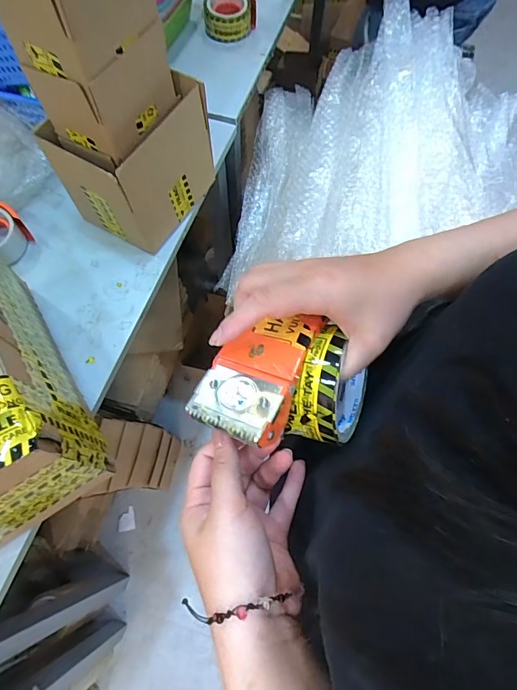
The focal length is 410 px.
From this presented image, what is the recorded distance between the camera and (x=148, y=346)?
3.299 feet

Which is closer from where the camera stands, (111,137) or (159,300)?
(111,137)

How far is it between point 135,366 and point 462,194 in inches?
31.02

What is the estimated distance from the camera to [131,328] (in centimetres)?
65.2

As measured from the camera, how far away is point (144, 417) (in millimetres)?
1096

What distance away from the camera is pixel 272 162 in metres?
0.851

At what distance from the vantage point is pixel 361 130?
68.8 cm

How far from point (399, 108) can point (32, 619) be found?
1.063 m

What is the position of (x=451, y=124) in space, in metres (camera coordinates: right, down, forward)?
(0.318, -0.363, 0.676)

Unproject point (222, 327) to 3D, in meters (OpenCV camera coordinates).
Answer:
(-0.024, -0.012, 0.276)

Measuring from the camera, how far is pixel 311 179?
2.232 ft

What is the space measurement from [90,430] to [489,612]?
48.8 cm

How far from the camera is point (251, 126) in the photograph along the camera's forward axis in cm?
155.6

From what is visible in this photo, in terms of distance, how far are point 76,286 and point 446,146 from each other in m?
0.639

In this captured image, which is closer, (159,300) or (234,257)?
(234,257)

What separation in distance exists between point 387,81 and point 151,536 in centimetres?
127.2

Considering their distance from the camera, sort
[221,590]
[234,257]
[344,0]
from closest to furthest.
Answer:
[221,590]
[234,257]
[344,0]

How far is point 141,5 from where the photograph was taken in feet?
1.618

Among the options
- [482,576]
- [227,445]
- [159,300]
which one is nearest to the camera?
[482,576]

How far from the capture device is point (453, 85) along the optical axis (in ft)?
2.304

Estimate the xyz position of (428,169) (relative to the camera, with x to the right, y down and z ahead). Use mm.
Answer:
(266, -275, 644)

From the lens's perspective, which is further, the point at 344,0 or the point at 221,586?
the point at 344,0

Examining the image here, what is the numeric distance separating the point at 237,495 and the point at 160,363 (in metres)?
0.881
